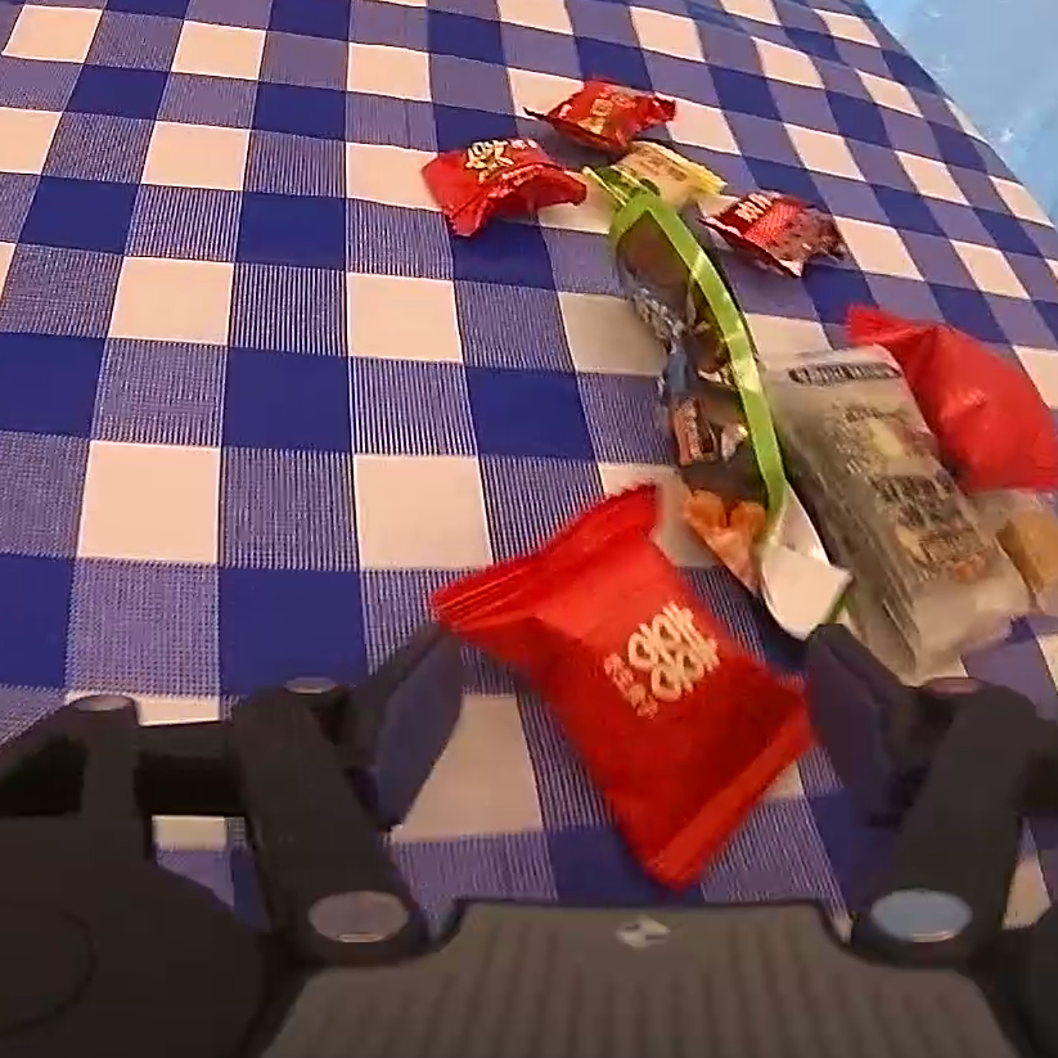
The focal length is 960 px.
Prompt: how long the red candy packet located at <490, 178> is? Measure in centimetres. Digits only.
Response: 3.4

Prompt: Tell me the distance from the viewpoint to the blue-and-white checked cloth located at <70, 341>. Measure in centimetres. Digits only.
Response: 18.1

Prompt: Estimate the red candy packet located at <490, 178>'s real width, not how big it looks in the image. Measure in centimetres. Digits only.
Response: 2.1

